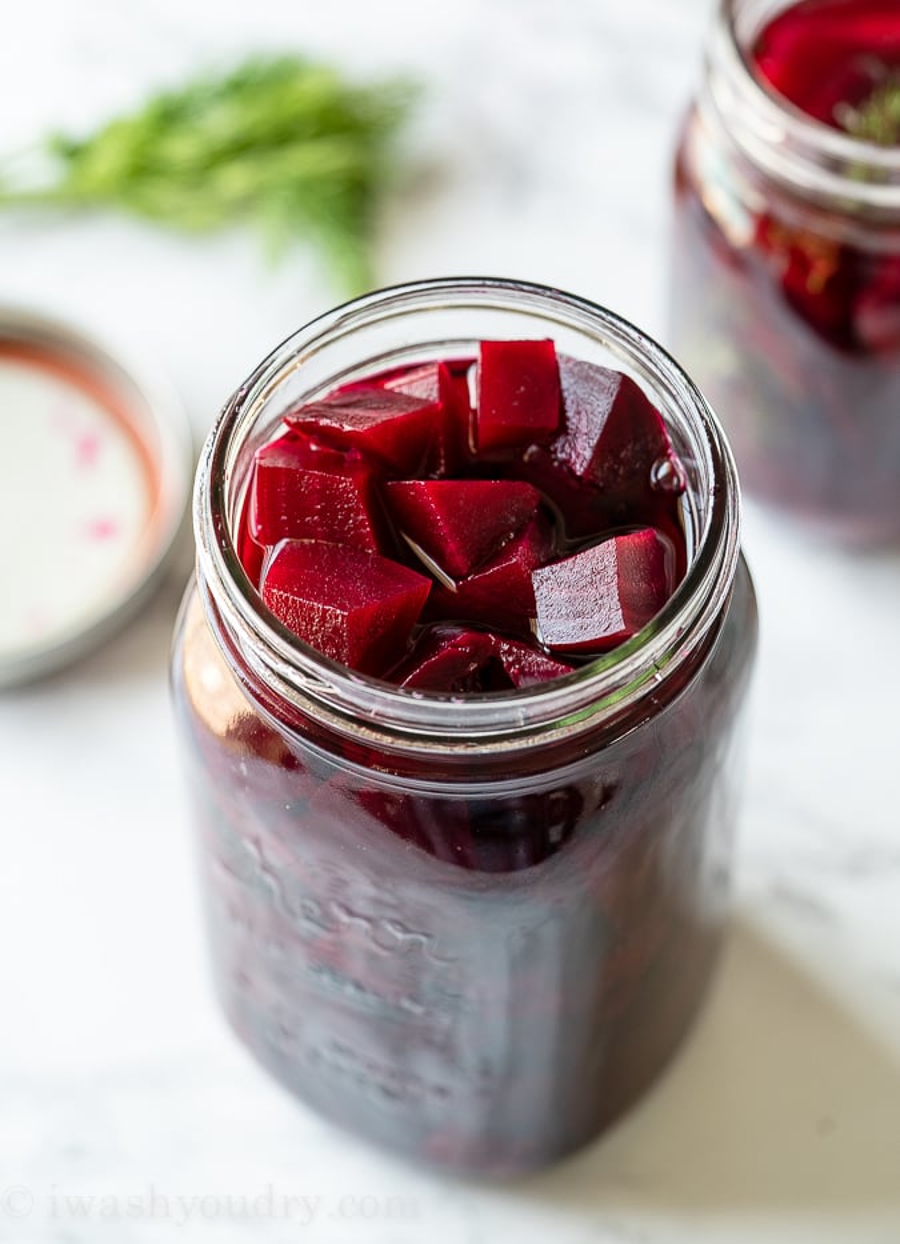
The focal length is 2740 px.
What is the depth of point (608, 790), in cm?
43.3
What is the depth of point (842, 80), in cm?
56.8
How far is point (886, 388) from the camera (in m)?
0.56
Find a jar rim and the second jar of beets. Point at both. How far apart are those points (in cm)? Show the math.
Jar rim: at (470, 710), depth ≈ 40.7 cm
Second jar of beets: at (474, 799), depth ≈ 42.6 cm
Difference across the image ≈ 1.5 cm
Depth difference = 42.6 - 40.7 = 1.9 cm
Straight-line distance = √(difference across the image² + depth difference²) = √(1.5² + 1.9²) = 2.4 cm
